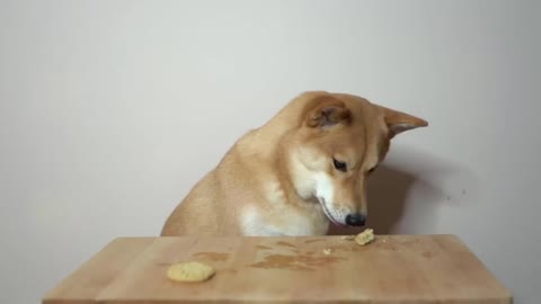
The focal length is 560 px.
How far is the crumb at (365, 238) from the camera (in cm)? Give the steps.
Endpoints: (355, 241), (373, 229)
Real size ≈ 4.3 cm
Size in the image = sqrt((373 - 355)^2 + (241 - 229)^2) = 22 px
Depth = focal length * real size / size in the image = 560 * 4.3 / 22 = 109.5 cm
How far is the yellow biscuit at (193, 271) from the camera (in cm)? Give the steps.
Endpoints: (166, 271), (214, 271)
Real size ≈ 7.7 cm
Size in the image = 214 - 166 = 48 px
Depth = focal length * real size / size in the image = 560 * 7.7 / 48 = 89.8 cm
